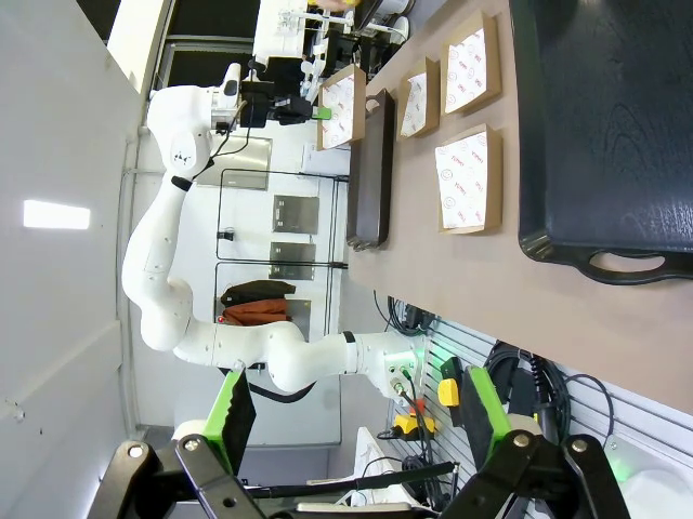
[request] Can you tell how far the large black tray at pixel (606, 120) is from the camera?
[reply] roughly 31 cm
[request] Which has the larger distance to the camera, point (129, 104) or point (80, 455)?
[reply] point (129, 104)
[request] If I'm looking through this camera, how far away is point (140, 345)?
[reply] roughly 387 cm
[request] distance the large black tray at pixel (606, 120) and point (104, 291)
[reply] roughly 379 cm
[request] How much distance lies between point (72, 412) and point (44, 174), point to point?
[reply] roughly 170 cm
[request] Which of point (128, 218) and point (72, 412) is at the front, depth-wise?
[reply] point (72, 412)
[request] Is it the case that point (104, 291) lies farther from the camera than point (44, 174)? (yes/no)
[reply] yes
